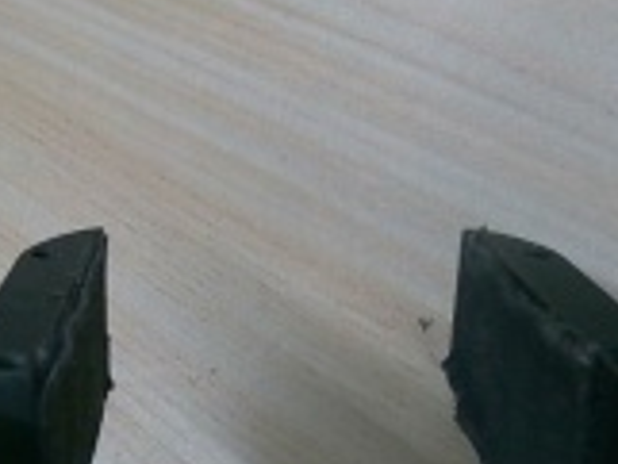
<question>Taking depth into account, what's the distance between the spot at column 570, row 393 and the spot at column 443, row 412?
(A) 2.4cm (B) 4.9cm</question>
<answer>B</answer>
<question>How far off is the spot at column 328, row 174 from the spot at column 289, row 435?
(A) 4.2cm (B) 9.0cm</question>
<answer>A</answer>
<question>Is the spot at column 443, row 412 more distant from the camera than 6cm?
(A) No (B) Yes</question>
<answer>B</answer>
